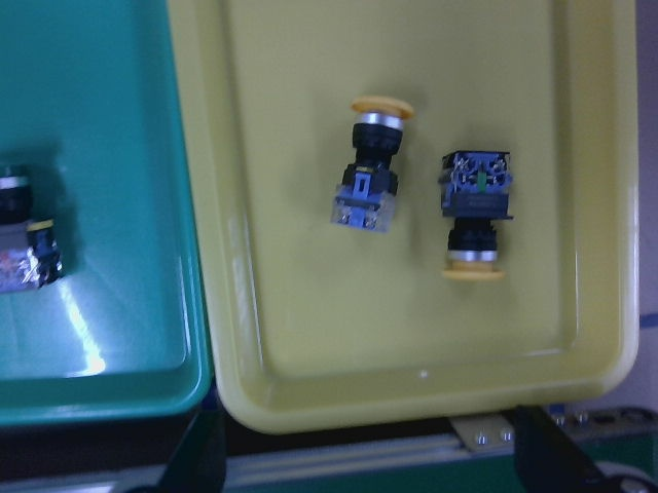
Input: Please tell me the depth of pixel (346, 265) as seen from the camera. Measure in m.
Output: 0.309 meters.
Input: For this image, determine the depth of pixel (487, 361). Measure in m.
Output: I'd say 0.322 meters.
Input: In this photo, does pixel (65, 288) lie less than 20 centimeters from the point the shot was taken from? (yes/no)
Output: No
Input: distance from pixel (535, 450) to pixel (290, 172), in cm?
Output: Roughly 21.4 centimeters in a straight line.
